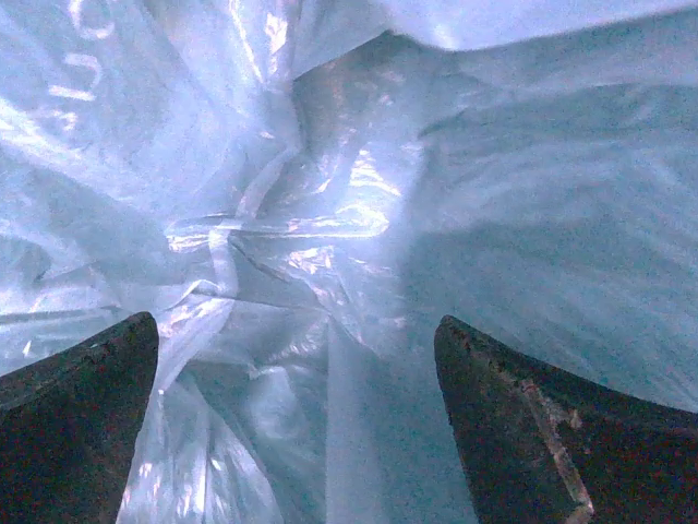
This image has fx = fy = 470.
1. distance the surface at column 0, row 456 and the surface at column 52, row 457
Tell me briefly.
I get 0.6 in.
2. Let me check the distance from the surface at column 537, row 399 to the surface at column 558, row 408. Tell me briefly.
About 0.3 in apart.
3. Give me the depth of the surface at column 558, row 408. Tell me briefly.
Approximately 3.2 in.
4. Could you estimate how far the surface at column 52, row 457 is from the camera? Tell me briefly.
Close to 3.2 in.
